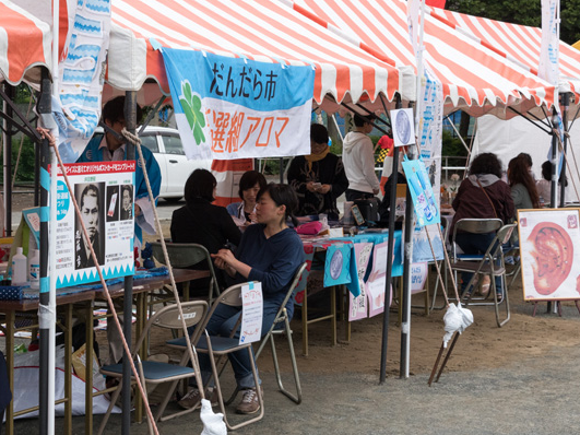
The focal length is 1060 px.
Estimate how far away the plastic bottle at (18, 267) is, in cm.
528.9
